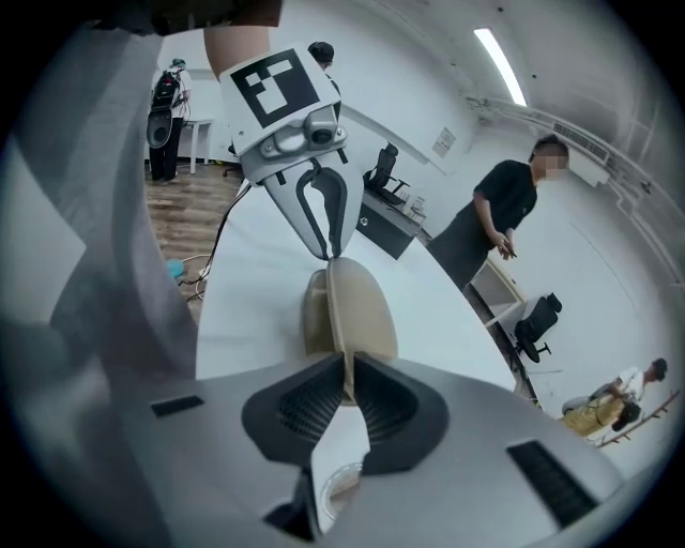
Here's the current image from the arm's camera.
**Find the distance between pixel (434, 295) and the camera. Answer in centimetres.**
38.2 centimetres

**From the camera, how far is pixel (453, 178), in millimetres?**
3114 millimetres

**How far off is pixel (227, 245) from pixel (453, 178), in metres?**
4.518 metres

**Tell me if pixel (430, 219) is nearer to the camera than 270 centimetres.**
No

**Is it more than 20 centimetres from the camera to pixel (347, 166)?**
No

